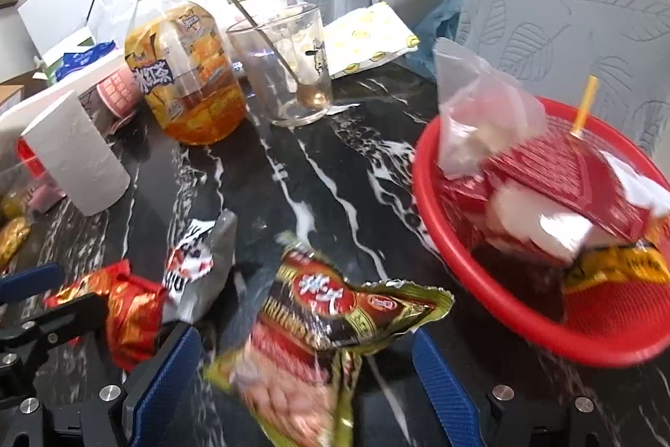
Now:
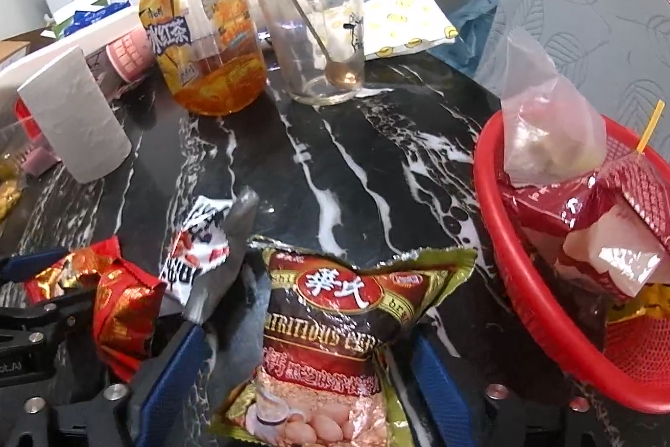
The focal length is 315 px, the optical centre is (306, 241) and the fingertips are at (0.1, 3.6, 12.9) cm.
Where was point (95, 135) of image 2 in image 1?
[96, 170]
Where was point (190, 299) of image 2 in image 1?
[181, 304]
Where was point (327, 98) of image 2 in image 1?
[302, 118]
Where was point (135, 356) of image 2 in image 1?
[147, 352]
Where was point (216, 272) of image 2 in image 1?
[203, 280]
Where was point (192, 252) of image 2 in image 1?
[184, 266]
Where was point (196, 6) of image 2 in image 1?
[175, 45]
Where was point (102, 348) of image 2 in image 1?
[119, 349]
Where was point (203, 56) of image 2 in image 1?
[186, 93]
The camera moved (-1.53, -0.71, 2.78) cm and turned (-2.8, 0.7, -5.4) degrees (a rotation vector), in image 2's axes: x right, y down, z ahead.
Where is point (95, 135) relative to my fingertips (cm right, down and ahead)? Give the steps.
Match in image 1: (96, 170)
Lens distortion: too large to triangulate
Depth by eye: about 23.0 cm
Right of the camera: about -19.4 cm
Down from the camera: about -9.7 cm
From the fingertips = (right, down, depth) - fingertips = (-19.4, -9.7, 23.0) - (0.1, 3.6, 12.9) = (-19.5, -13.3, 10.1) cm
Is that point where the fingertips would close? no
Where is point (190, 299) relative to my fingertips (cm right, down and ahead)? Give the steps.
Match in image 1: (181, 304)
Lens distortion: small
Corrected for the turn = (181, 304) rotated by (2.8, -0.7, 5.4) degrees = (173, 276)
Disparity in y = 276 - 299 = -23 px
Pixels from centre = 276 - 241 = 35 px
Depth = (focal length * move down - pixels from centre * move ahead) / disparity = (315 * (-0.71) - 35 * 2.78) / (-23) = (-223.65 - 97.3) / (-23) = -320.95 / (-23) = 14.0 cm
Right of the camera: about -5.5 cm
Down from the camera: about 2.7 cm
From the fingertips = (right, down, depth) - fingertips = (-5.5, 2.7, 14.0) - (0.1, 3.6, 12.9) = (-5.6, -0.9, 1.1) cm
Is that point where the fingertips would close? no
